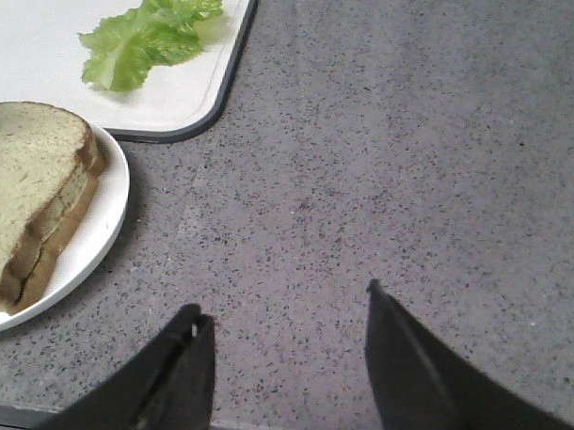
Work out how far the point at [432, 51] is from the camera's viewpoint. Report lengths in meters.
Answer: 0.419 meters
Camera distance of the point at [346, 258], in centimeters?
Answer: 29.6 centimeters
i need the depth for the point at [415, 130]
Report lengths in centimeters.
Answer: 36.0 centimeters
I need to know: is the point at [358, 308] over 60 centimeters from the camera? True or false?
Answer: False
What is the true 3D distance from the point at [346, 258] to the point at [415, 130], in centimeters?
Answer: 12.9 centimeters
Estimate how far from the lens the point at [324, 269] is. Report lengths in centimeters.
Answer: 29.2 centimeters
